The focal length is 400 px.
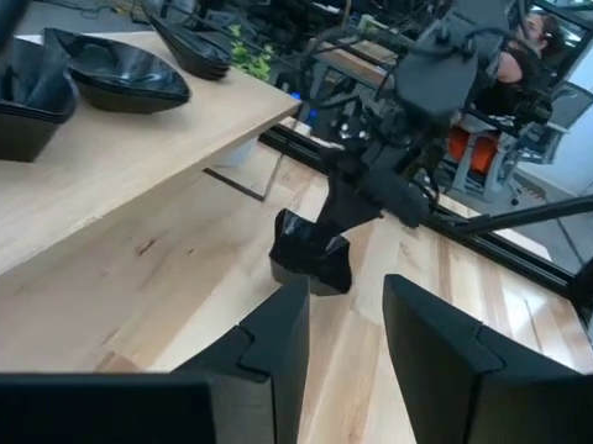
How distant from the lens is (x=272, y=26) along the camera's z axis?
12.895 feet

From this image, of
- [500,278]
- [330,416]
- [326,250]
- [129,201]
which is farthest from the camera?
[500,278]

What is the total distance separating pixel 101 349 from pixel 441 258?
480 millimetres

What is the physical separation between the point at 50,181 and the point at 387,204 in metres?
0.271

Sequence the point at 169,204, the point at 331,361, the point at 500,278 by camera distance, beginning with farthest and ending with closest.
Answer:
the point at 500,278, the point at 169,204, the point at 331,361

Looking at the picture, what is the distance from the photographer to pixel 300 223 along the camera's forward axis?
42.7 centimetres

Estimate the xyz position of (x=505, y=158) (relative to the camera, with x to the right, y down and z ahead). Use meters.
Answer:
(1.167, -0.354, 2.179)

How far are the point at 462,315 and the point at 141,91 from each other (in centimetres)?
25.7

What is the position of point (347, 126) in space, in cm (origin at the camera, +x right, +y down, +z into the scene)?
(5.0, -9.2, 38.4)

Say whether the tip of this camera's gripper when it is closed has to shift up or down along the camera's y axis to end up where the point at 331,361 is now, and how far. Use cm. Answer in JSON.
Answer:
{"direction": "down", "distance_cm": 11.1}

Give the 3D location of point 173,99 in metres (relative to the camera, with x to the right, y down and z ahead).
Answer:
(-0.086, -0.086, 0.284)

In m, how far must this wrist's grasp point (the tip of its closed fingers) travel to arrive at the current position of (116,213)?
0.151

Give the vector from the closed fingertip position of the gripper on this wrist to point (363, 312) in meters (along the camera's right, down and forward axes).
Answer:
(0.060, 0.081, 0.333)

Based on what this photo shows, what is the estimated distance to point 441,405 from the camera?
0.227 feet

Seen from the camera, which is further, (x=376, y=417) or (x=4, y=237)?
(x=376, y=417)

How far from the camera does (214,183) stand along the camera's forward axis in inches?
21.40

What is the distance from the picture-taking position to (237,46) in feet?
1.683

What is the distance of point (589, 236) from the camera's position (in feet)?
10.734

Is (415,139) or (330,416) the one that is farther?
(415,139)

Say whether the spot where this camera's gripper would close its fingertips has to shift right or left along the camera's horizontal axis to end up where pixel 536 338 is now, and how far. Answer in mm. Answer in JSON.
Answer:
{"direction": "right", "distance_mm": 311}

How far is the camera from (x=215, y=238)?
0.453 meters

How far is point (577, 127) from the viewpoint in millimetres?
3535

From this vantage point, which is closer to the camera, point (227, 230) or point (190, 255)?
point (190, 255)

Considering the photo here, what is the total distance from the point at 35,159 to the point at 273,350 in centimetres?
20.3

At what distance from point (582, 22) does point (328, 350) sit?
4256 mm

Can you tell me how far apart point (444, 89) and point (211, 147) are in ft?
0.660

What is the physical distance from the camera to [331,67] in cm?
187.9
